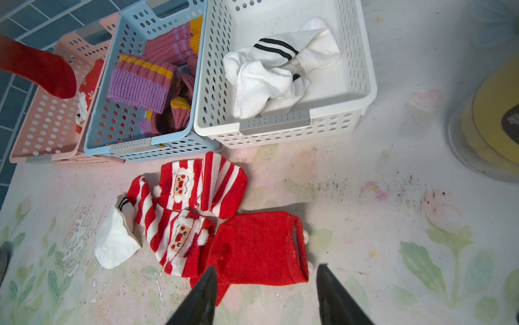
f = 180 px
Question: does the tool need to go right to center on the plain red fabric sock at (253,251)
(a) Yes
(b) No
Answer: b

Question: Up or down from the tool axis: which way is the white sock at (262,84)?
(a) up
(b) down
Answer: a

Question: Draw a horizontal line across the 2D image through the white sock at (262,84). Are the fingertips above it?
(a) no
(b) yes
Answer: a

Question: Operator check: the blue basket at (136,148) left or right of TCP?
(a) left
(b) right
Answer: a

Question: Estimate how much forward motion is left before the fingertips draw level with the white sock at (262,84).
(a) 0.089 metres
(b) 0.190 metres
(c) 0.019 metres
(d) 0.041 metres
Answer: b

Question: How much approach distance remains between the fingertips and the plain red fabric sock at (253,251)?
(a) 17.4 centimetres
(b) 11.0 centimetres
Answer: b

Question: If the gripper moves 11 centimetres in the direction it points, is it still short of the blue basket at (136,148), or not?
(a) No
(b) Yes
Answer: b

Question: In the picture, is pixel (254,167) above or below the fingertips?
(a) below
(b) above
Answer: b

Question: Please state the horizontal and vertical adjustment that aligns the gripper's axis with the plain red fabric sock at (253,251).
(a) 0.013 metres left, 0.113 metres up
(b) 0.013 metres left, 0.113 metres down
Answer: b

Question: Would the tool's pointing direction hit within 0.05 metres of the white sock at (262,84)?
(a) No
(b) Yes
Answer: a

